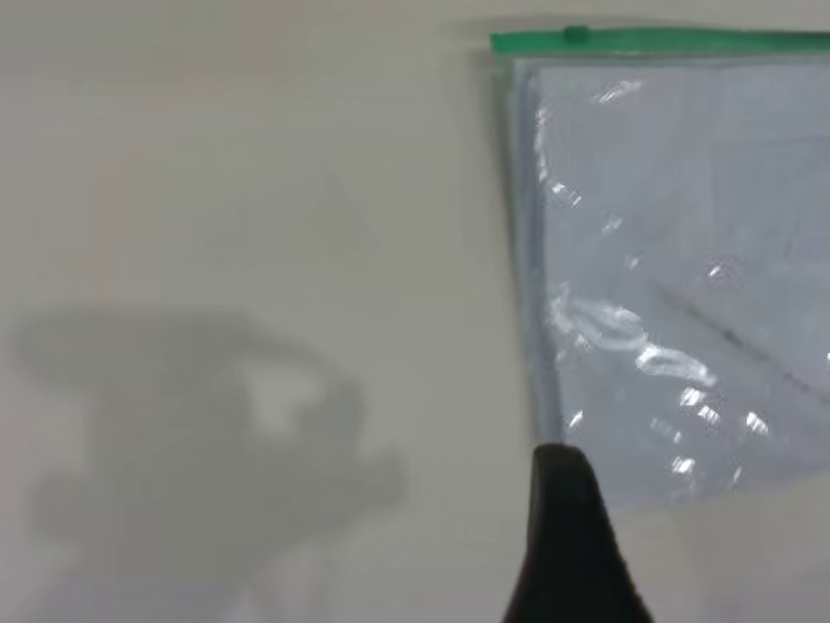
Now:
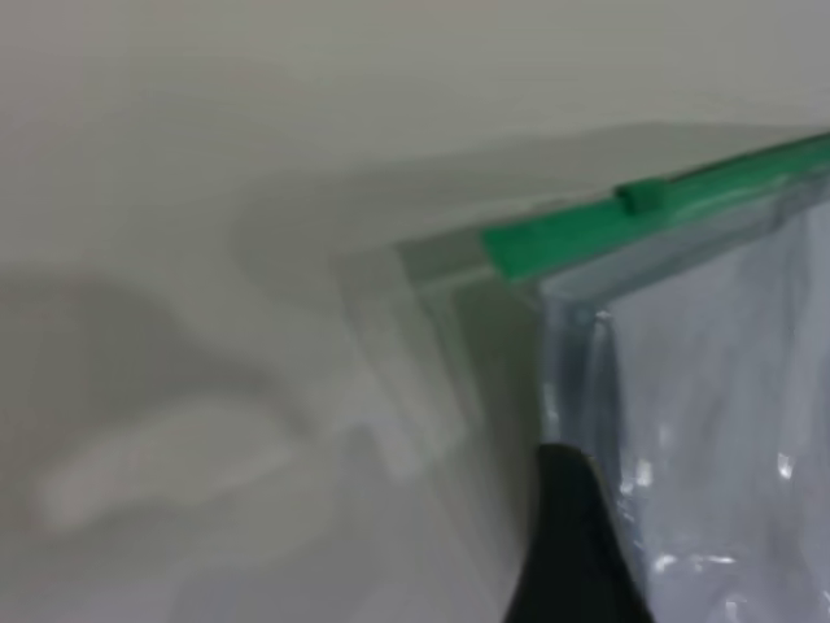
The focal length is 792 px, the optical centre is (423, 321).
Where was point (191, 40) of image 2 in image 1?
out of view
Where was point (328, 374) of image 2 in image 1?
[420, 124]
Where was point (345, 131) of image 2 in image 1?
[443, 24]
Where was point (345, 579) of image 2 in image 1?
[416, 207]
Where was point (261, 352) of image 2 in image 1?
[393, 109]
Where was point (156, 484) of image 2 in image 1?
[346, 148]
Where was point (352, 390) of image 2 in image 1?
[430, 133]
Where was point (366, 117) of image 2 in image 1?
[454, 19]
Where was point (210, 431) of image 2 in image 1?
[369, 134]
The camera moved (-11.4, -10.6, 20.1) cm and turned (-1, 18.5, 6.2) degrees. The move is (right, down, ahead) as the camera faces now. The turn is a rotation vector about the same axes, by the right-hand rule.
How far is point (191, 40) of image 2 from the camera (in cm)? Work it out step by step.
Match in image 1: out of view, so can't triangulate
Depth by eye ≈ 15.5 cm
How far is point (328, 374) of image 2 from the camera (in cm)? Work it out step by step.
Match in image 1: (420, 124)
Lens distortion: small
Corrected for the turn = (420, 124) rotated by (1, -18.5, -6.2) degrees = (130, 113)
Shift in y = 113 - 374 = -261 px
Pixels from centre = 113 - 321 = -208 px
Depth = (focal length × move down - pixels from centre × move ahead) / shift = (792 × (-10.6) - (-208) × 20.1) / (-261) = (-8395.2 - (-4180.8)) / (-261) = -4214.4 / (-261) = 16.1 cm
